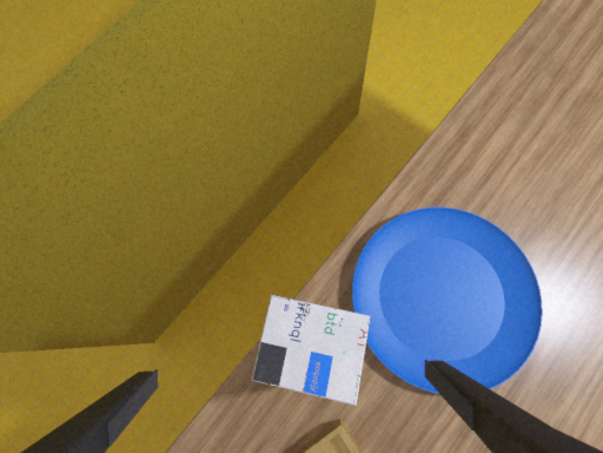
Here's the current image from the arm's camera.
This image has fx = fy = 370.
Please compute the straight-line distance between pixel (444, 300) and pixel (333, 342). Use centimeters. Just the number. 22
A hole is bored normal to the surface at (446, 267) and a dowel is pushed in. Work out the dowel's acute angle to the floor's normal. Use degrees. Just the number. 0
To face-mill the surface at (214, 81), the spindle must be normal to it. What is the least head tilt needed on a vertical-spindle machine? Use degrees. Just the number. 90
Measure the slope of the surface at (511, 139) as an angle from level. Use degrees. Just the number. 0
